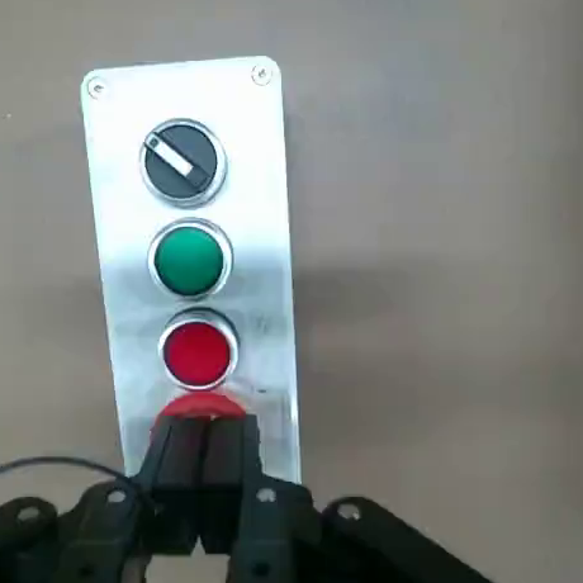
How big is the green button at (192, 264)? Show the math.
Real size ≈ 2.4 cm
Opposite edges: (164, 237), (214, 286)
Size in the image = √((214 - 164)² + (286 - 237)²) = 70 px
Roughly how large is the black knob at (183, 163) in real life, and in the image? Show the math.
Real size ≈ 2.8 cm
Opposite edges: (183, 121), (183, 205)
Size in the image = 205 - 121 = 84 px
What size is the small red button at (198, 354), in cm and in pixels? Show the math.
Real size ≈ 2.3 cm
Opposite edges: (164, 354), (230, 354)
Size in the image = 230 - 164 = 66 px
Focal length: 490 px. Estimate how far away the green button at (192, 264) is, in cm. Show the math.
Depth = focal length · real size / size in the image = 490 · 2.4 / 70 = 16.8 cm
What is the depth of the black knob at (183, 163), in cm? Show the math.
Depth = focal length · real size / size in the image = 490 · 2.8 / 84 = 16.3 cm
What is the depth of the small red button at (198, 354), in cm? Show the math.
Depth = focal length · real size / size in the image = 490 · 2.3 / 66 = 17.1 cm
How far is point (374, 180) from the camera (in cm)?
23.9
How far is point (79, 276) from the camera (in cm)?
25.2
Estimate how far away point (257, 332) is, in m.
0.18
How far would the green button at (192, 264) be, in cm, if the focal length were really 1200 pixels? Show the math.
Depth = focal length · real size / size in the image = 1200 · 2.4 / 70 = 41.1 cm
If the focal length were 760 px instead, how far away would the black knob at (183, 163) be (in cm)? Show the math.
Depth = focal length · real size / size in the image = 760 · 2.8 / 84 = 25.3 cm
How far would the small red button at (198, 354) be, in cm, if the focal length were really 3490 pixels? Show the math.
Depth = focal length · real size / size in the image = 3490 · 2.3 / 66 = 121.6 cm
